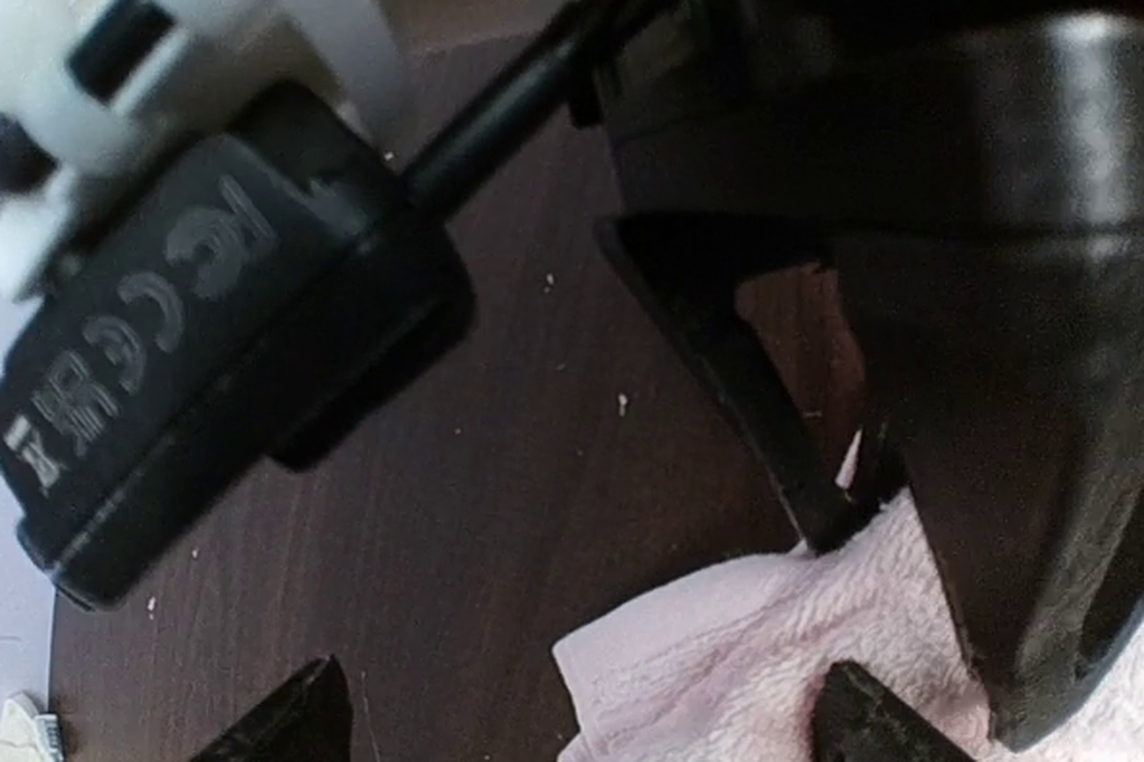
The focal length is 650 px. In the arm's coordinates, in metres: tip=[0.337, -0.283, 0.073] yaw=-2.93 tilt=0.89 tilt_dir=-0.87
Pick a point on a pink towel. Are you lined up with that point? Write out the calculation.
Pink towel: pixel (715, 697)
Going straight down, the gripper lands at: (670, 678)
Gap right in the picture ≈ 0.014 m
Gap up in the picture ≈ -0.002 m
Picture right, in the arm's axes = (cos(yaw), sin(yaw)) = (cos(-2.93), sin(-2.93)) = (-0.978, -0.210)
Picture up, in the arm's axes = (-sin(yaw), cos(yaw)) = (0.210, -0.978)
Move = gap right · picture right + gap up · picture up = 0.014 · (-0.978, -0.210) + (-0.002) · (0.210, -0.978) = (-0.014, -0.001) m
Target = tip + move = (0.337, -0.283) + (-0.014, -0.001) = (0.323, -0.284) m
Length of the move = √((-0.014)² + (-0.001)²) = 0.014 m
Lined up (within 0.02 m)? 0.014 < 0.02, so yes
